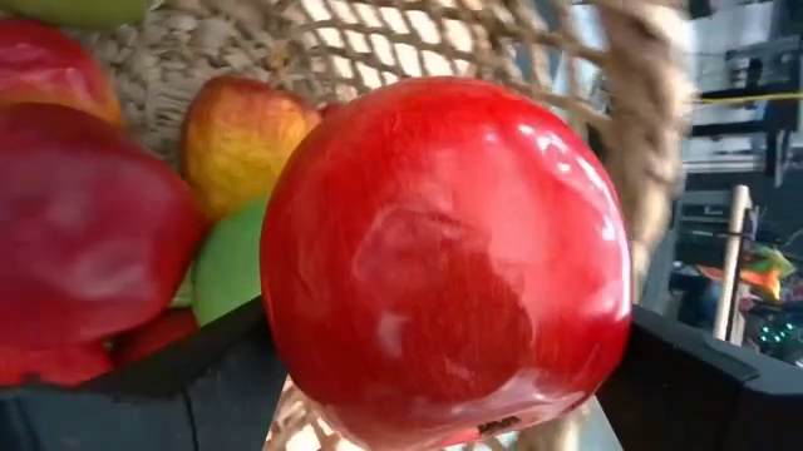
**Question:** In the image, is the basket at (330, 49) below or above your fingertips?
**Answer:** above

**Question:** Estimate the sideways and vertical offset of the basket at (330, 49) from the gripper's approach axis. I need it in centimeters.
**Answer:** 5.8 centimeters left, then 7.4 centimeters up

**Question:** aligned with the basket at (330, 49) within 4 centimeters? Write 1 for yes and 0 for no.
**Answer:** 0

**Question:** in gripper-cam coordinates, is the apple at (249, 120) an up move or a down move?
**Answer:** up

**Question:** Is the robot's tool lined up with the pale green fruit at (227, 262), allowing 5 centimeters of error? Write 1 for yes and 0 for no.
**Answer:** 0

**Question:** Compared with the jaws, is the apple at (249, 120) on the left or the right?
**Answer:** left

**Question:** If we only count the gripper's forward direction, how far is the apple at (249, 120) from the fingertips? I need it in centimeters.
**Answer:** 10.1 centimeters

